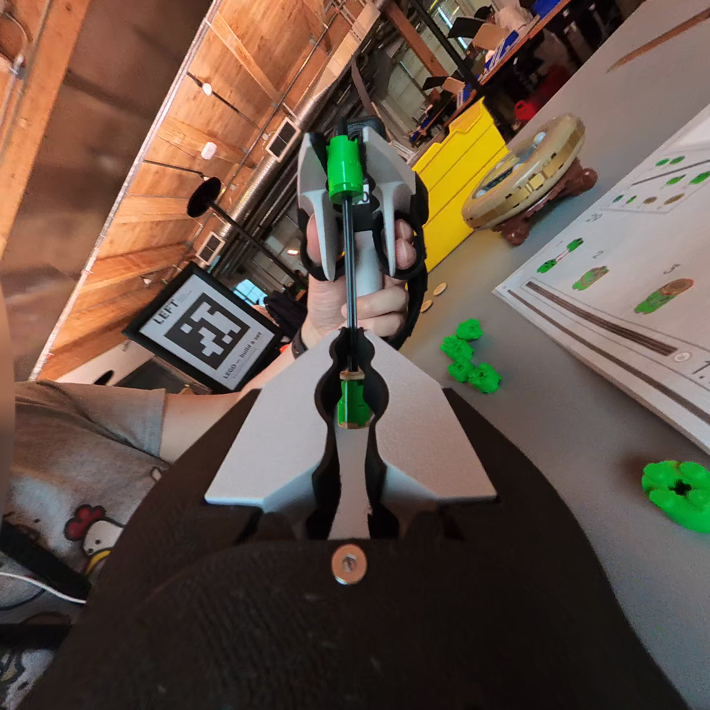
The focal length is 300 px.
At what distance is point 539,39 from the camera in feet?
7.20

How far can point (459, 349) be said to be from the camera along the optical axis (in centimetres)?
21.9

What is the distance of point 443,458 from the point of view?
7.3cm

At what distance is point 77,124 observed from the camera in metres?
2.28

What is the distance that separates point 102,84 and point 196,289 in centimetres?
266.2

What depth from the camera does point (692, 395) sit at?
3.64 inches

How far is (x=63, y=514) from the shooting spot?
0.872 feet

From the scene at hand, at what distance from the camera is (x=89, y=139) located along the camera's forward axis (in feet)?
7.64

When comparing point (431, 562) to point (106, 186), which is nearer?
point (431, 562)

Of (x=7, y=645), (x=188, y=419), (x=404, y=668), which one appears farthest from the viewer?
(x=188, y=419)

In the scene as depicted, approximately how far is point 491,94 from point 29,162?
439.0 centimetres

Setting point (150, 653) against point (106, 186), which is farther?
point (106, 186)

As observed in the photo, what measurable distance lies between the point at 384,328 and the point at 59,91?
3.50 meters

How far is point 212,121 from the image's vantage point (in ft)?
15.67

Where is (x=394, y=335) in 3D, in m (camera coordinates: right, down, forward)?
(0.030, -0.015, 0.233)

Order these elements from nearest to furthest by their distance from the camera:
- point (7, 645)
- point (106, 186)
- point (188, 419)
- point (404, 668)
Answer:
point (404, 668) < point (7, 645) < point (188, 419) < point (106, 186)

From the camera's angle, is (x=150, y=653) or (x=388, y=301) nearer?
(x=150, y=653)

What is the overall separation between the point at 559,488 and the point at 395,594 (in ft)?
0.34

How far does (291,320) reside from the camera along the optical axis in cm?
337.7

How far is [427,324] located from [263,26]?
6.24 m

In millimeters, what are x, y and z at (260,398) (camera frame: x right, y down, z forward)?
(-29, 13, 91)

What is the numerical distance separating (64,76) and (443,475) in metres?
3.57

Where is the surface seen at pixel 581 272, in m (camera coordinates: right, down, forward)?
(0.138, -0.050, 0.183)
